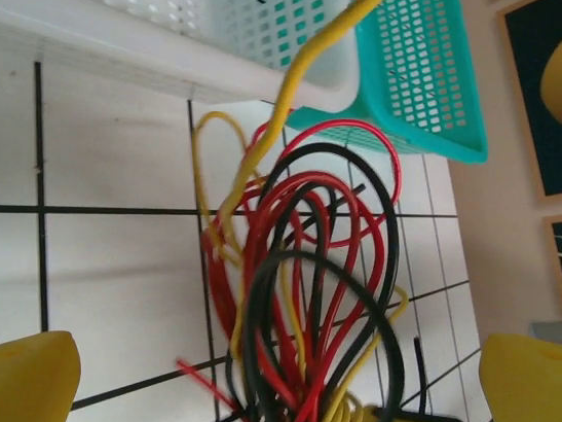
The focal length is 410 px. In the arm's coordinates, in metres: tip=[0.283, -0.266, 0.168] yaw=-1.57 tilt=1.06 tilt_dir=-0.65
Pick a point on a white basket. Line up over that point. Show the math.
White basket: at (202, 27)
Where the gripper would land: (38, 340)
Error right in the picture: about 0.075 m
Error up in the picture: about 0.226 m
Picture right, in the arm's axes = (cos(yaw), sin(yaw)) = (cos(-1.57), sin(-1.57)) = (0.001, -1.000)
Picture up, in the arm's axes = (-sin(yaw), cos(yaw)) = (1.000, 0.001)
Move = error right * picture right + error up * picture up = 0.075 * (0.001, -1.000) + 0.226 * (1.000, 0.001) = (0.226, -0.075) m
New position = tip + move = (0.283, -0.266) + (0.226, -0.075) = (0.509, -0.341) m
Distance to move = sqrt(0.226^2 + (-0.075)^2) = 0.238 m
Lined up already (within 0.02 m)? 0.238 >= 0.02, so no
